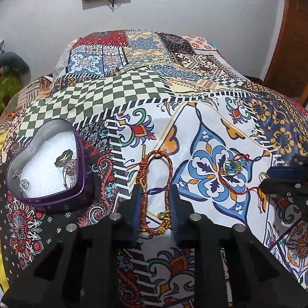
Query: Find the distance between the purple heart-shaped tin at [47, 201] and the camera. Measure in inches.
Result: I'd estimate 4 inches.
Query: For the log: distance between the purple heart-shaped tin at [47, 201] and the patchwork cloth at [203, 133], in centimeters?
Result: Roughly 17 centimeters in a straight line.
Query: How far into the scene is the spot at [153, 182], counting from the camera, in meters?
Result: It's 0.13 meters away.
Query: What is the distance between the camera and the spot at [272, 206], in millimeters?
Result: Around 115 millimeters.
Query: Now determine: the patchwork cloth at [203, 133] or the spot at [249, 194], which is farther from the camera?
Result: The patchwork cloth at [203, 133] lies farther out.
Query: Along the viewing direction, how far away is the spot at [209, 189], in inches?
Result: Its depth is about 5 inches.
